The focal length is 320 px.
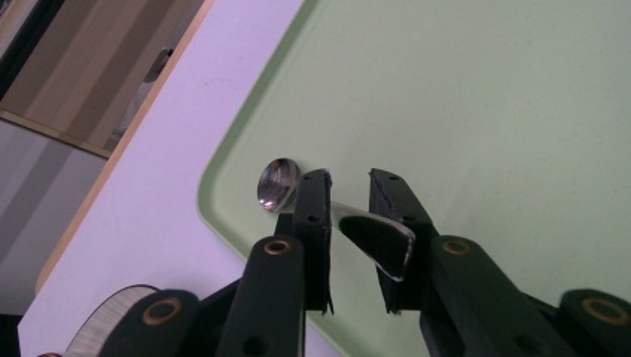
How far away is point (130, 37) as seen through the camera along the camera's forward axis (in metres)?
1.24

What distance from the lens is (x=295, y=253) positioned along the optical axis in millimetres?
71

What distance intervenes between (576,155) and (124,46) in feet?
4.85

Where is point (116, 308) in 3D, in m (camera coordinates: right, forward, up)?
(-0.146, 0.235, -0.095)

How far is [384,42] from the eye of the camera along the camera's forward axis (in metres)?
0.21

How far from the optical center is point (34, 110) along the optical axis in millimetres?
1099

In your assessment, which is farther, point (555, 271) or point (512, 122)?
point (512, 122)

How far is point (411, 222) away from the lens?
0.08 m

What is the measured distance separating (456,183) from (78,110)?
4.679ft

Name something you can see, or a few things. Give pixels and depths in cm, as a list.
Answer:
- small metal spoon (279,183): 20.7 cm

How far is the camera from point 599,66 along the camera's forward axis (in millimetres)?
136

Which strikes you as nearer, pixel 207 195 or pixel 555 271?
pixel 555 271

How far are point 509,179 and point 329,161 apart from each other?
9.9 centimetres

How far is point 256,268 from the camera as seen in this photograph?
0.216 ft

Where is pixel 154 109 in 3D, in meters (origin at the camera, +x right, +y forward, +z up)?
(-0.195, 0.387, 0.084)

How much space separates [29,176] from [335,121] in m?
1.36

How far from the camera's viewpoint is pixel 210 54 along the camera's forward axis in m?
0.36

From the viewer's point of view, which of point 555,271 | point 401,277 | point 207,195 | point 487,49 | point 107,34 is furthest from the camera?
point 107,34
